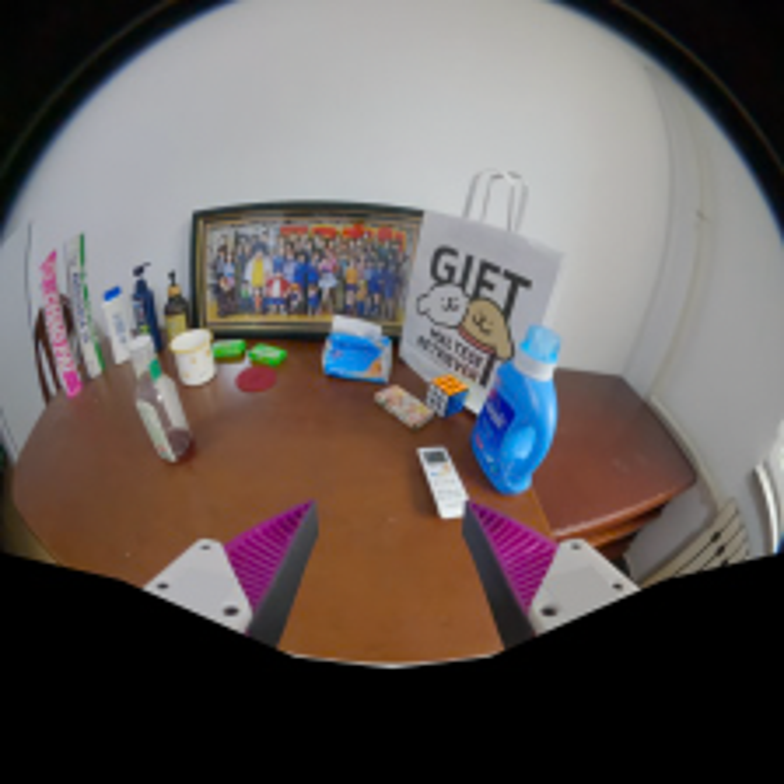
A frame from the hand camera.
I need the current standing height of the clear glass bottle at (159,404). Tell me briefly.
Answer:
The clear glass bottle at (159,404) stands 19.8cm high.
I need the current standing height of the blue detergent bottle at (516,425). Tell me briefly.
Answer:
The blue detergent bottle at (516,425) stands 22.8cm high.
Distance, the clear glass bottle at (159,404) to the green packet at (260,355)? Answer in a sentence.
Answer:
distance from the clear glass bottle at (159,404) to the green packet at (260,355) is roughly 31.7cm
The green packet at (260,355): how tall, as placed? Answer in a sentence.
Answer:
In this pose, the height of the green packet at (260,355) is 2.3cm.
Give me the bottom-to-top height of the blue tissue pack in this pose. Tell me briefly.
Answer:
As it sits, the blue tissue pack is 7.8cm tall.
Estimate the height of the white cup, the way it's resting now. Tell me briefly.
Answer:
The white cup rises 9.0cm from the table.
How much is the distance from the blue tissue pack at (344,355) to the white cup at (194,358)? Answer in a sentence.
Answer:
Measured in 3D, the distance from the blue tissue pack at (344,355) to the white cup at (194,358) is 31.1cm.
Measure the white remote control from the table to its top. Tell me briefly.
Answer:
As it sits, the white remote control is 2.1cm tall.
